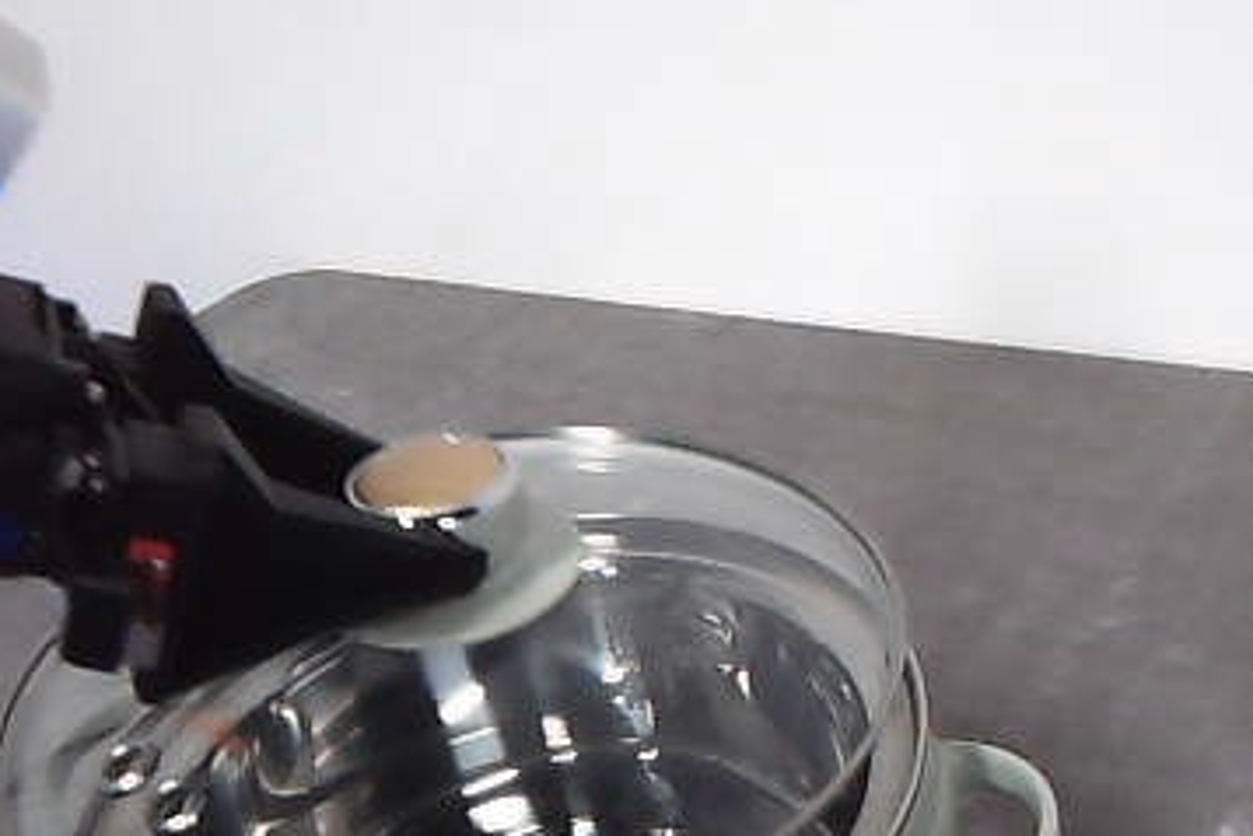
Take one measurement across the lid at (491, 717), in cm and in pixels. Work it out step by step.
Physical span ≈ 24.8 cm
Edges: (8, 717), (883, 717)
Apparent span = 883 − 8 = 875 px
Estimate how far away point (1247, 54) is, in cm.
72.8
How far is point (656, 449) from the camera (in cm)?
48.0
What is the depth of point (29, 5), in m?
1.033
